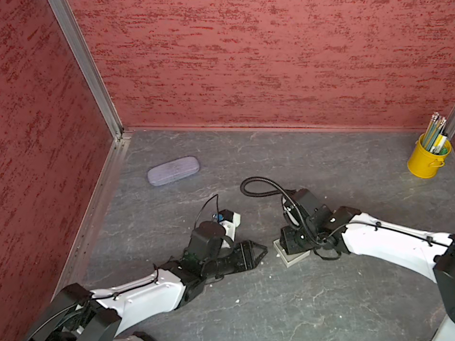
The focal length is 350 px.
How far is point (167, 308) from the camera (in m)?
0.609
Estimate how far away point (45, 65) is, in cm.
87.2
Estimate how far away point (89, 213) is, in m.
1.068
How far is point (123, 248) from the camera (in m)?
0.952
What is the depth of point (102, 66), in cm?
106.5
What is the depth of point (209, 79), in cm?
109.6
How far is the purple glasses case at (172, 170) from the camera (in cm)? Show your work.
Edge pixels: (146, 178), (199, 161)
Physical size: about 17.1 cm
Size in pixels = sqrt((199 - 146)^2 + (178 - 161)^2) = 56 px
Distance = focal length * physical size / size in pixels = 350 * 17.1 / 56 = 106.9 cm
